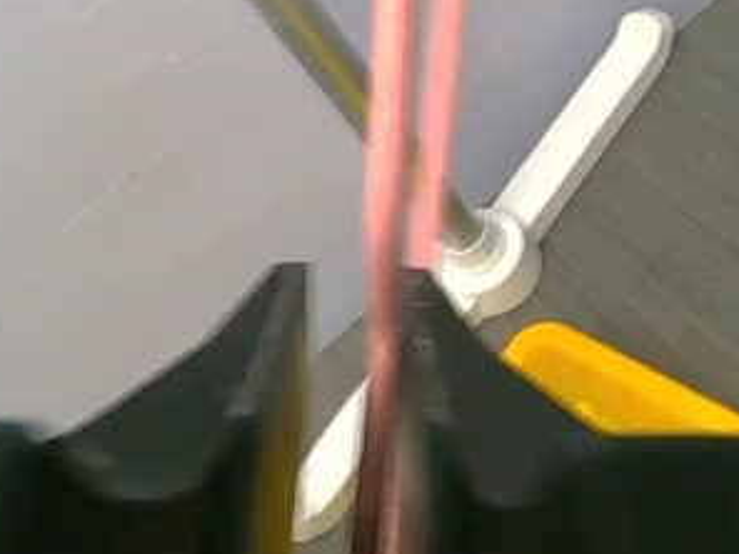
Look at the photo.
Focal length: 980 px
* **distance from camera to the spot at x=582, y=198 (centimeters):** 57.2
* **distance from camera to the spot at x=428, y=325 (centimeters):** 11.4
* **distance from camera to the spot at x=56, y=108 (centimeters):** 46.2
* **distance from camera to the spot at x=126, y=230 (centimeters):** 52.1
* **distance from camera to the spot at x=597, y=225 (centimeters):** 55.7
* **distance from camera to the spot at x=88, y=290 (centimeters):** 53.1
